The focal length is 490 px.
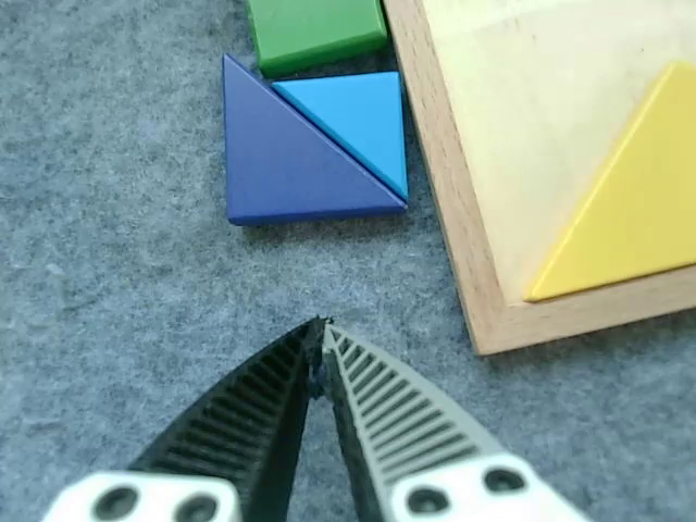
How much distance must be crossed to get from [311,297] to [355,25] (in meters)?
0.072

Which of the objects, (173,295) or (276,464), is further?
(173,295)

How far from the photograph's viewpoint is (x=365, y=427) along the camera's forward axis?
0.288 ft

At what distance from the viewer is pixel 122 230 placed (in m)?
0.142

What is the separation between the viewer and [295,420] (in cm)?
10.2

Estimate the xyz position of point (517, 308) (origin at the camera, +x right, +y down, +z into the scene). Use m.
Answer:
(0.040, 0.011, 0.118)

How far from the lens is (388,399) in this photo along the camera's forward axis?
0.308 ft

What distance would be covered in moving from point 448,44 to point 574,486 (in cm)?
11.8

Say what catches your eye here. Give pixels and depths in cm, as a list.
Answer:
- green square (317, 26): 12.9 cm
- light blue triangle (364, 114): 12.6 cm
- dark blue triangle (277, 163): 12.7 cm

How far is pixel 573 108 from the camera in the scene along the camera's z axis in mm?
127

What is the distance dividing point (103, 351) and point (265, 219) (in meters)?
0.062

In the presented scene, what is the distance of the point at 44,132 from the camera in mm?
147

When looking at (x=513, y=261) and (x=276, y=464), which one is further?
(x=513, y=261)

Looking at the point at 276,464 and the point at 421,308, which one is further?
the point at 421,308

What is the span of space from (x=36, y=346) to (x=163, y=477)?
93mm

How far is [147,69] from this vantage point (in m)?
0.144

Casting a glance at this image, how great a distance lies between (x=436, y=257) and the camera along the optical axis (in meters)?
0.130

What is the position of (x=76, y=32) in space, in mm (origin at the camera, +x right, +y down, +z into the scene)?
(-81, -69, 147)
